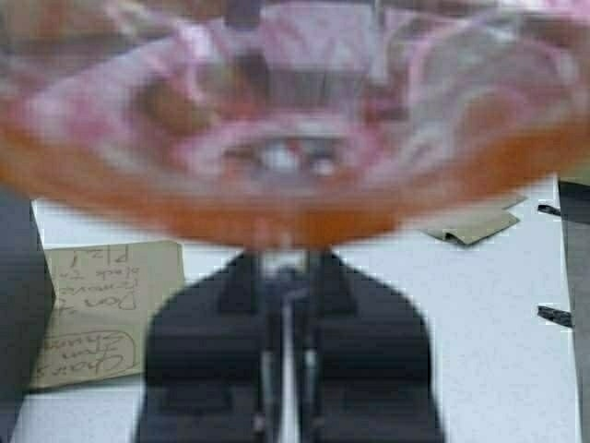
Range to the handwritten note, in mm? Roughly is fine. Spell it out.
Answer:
seven hundred eighty-five millimetres
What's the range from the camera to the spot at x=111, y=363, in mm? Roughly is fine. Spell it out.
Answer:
six hundred eighty-five millimetres
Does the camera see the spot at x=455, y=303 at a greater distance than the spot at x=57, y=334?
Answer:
yes
